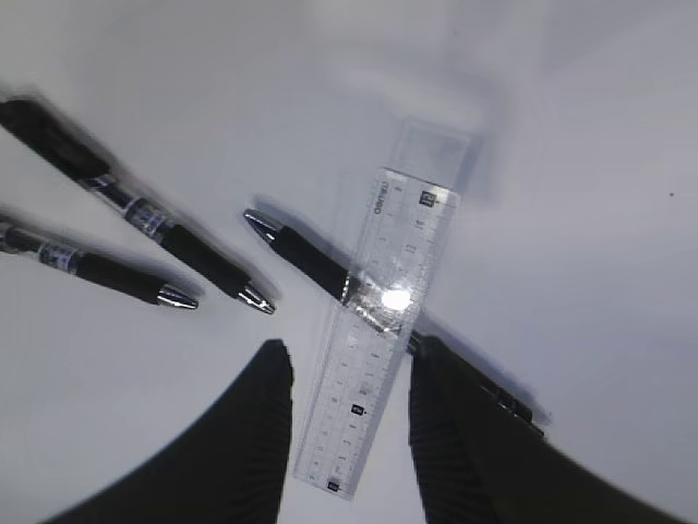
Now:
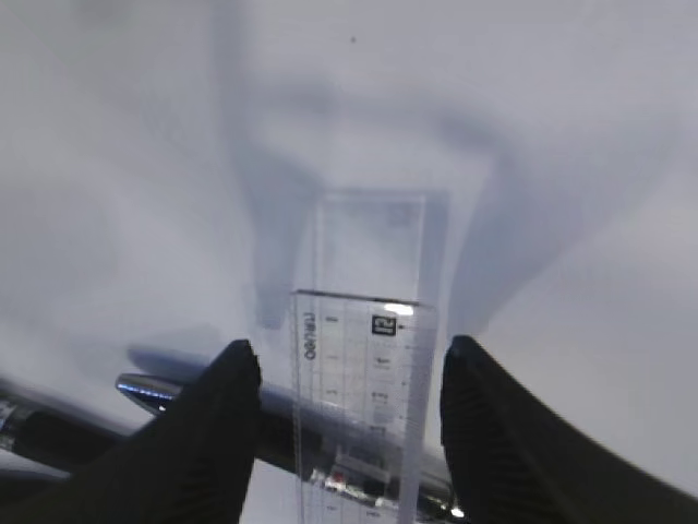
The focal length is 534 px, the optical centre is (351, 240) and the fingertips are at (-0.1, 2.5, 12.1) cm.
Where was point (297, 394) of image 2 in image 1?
[359, 238]
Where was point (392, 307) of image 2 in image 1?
[435, 188]
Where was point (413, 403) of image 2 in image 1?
[429, 256]
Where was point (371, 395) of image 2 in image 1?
[406, 246]
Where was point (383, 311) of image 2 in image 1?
[429, 189]
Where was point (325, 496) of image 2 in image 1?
[354, 317]
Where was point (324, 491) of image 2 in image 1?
[354, 314]
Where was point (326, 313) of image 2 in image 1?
[395, 184]
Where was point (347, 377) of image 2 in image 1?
[395, 230]
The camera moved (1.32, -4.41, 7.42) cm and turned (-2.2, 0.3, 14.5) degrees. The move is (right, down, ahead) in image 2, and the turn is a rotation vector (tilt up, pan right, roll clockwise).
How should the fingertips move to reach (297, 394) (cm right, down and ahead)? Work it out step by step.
Match in image 1: (359, 238)
Lens distortion: small
With the camera's turn undone = (359, 238) rotated by (2.2, -0.3, -14.5) degrees = (353, 216)
Disparity in y = 216 - 394 = -178 px
Pixels from centre = 216 - 240 = -24 px
Depth = (focal length × move down - pixels from centre × move ahead) / disparity = (534 × (-4.41) - (-24) × 7.42) / (-178) = (-2354.94 - (-178.08)) / (-178) = -2176.86 / (-178) = 12.2 cm
Right of the camera = (x - centre x) × depth / focal length = (297 - 351) × 12.2 / 534 = -1.2 cm
Down from the camera = (y - centre y) × depth / focal length = (394 - 240) × 12.2 / 534 = 3.5 cm
From the fingertips = (right, down, depth) - fingertips = (-1.2, 3.5, 12.2) - (-0.1, 2.5, 12.1) = (-1.1, 1.0, 0.1) cm
If I closed now, would that point be between the fingertips? yes
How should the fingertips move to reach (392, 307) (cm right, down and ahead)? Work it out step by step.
Match in image 1: (435, 188)
Lens distortion: small
With the camera's turn undone = (435, 188) rotated by (2.2, -0.3, -14.5) degrees = (414, 148)
Disparity in y = 148 - 307 = -159 px
Pixels from centre = 148 - 240 = -92 px
Depth = (focal length × move down - pixels from centre × move ahead) / disparity = (534 × (-4.41) - (-92) × 7.42) / (-159) = (-2354.94 - (-682.64)) / (-159) = -1672.3 / (-159) = 10.5 cm
Right of the camera = (x - centre x) × depth / focal length = (392 - 351) × 10.5 / 534 = 0.8 cm
Down from the camera = (y - centre y) × depth / focal length = (307 - 240) × 10.5 / 534 = 1.3 cm
From the fingertips = (right, down, depth) - fingertips = (0.8, 1.3, 10.5) - (-0.1, 2.5, 12.1) = (0.9, -1.2, -1.6) cm
If I closed now, would that point be between the fingertips? no
